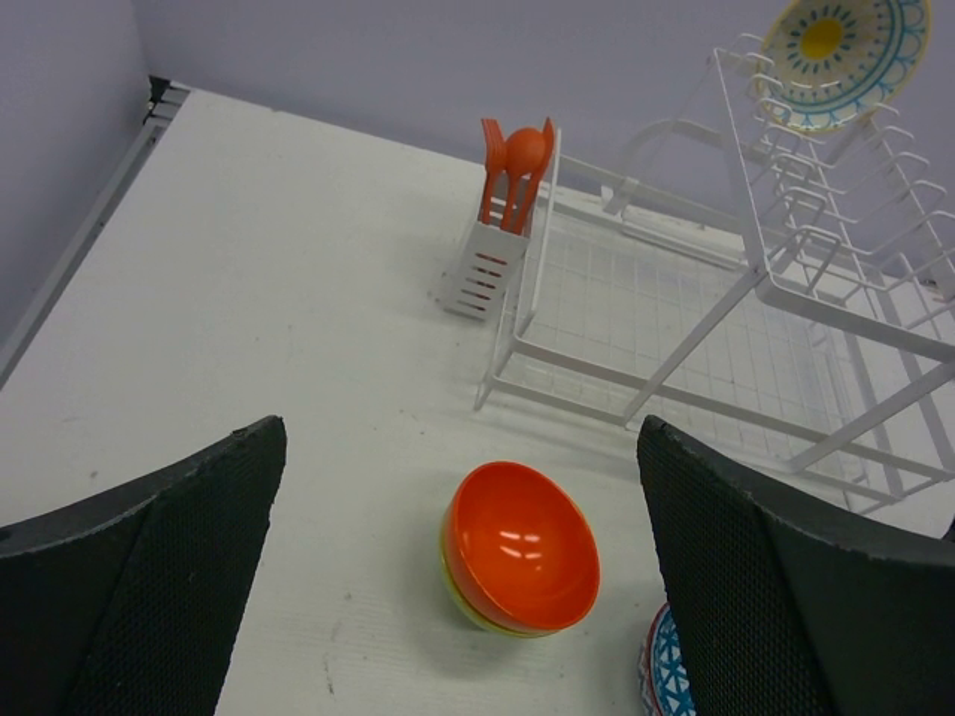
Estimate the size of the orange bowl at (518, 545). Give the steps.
Physical span: about 11.5 cm
Edge pixels: (520, 464), (520, 634)
Apparent span = 634 - 464 = 170 px
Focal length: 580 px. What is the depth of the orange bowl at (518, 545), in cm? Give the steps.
Distance = focal length * physical span / apparent span = 580 * 11.5 / 170 = 39.2 cm
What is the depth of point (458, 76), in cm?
66.4
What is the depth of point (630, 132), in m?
0.709
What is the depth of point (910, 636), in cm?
5.4
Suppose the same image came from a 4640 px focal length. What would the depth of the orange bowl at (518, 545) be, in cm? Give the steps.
Distance = focal length * physical span / apparent span = 4640 * 11.5 / 170 = 313.9 cm
